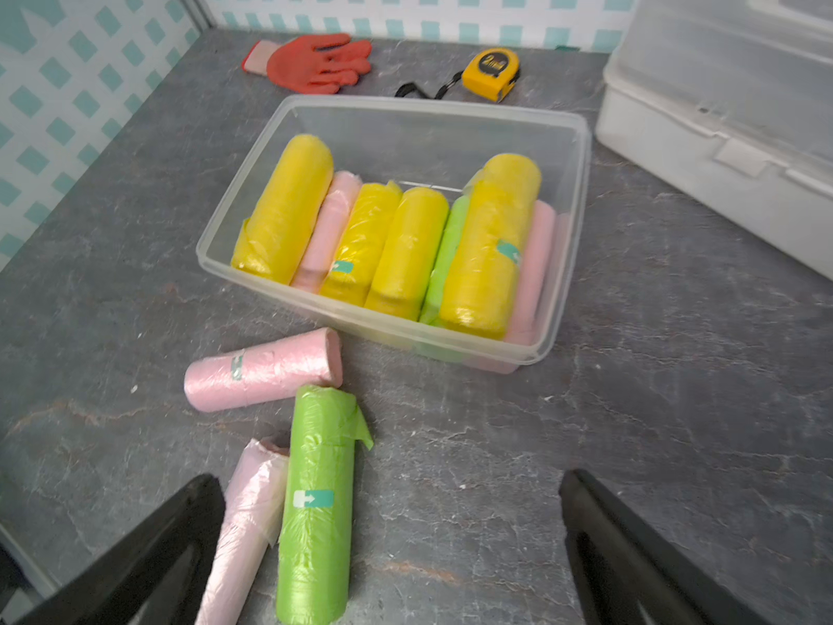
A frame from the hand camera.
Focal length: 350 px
<question>Which side of the image, left or right, is farther from the pink roll at (257,374)?
1) left 2) right</question>
<answer>2</answer>
<question>Say the pink roll at (257,374) is blown rightward. Does it drift toward the middle or the edge of the image?
1) the middle 2) the edge</question>
<answer>1</answer>
<question>In the camera image, which side of the green roll at (313,567), right or left, is the one farther from the gripper?
1) left 2) right</question>
<answer>1</answer>
